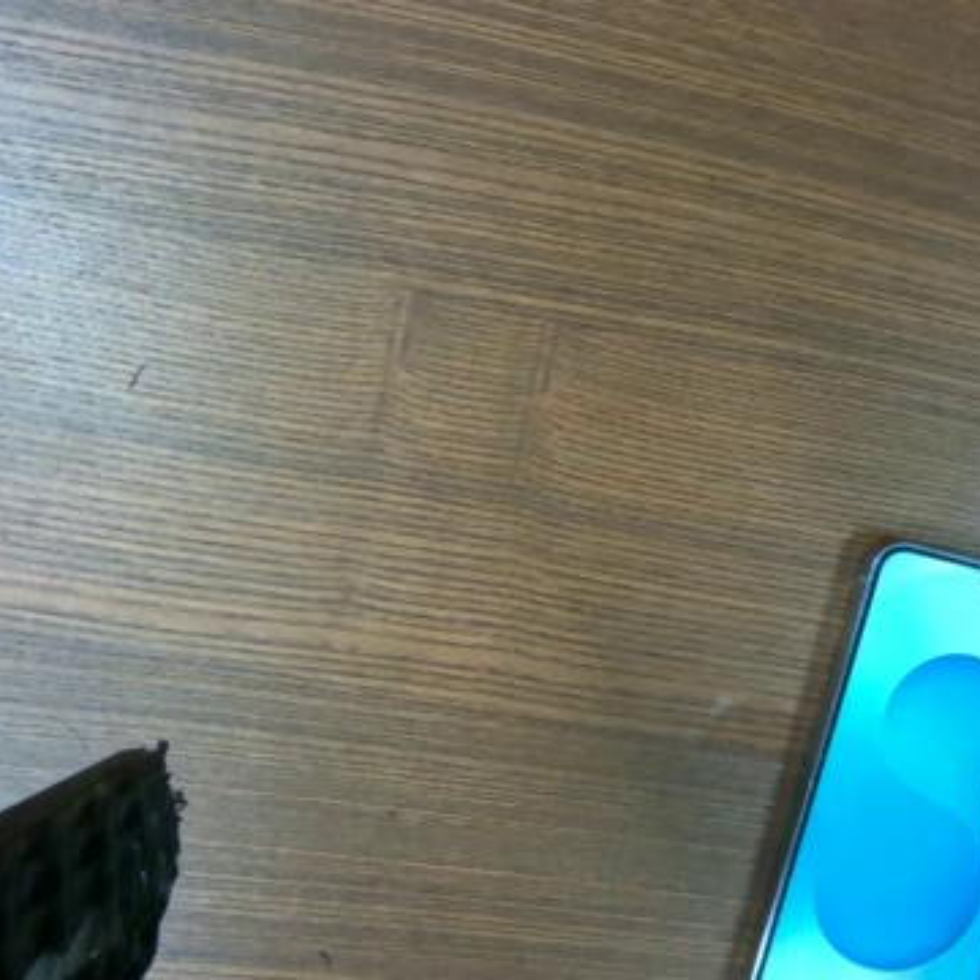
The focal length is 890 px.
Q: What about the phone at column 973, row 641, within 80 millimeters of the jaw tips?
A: No.
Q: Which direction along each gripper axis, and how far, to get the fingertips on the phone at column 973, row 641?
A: Right: 105 millimeters, down: 74 millimeters, forward: 133 millimeters.
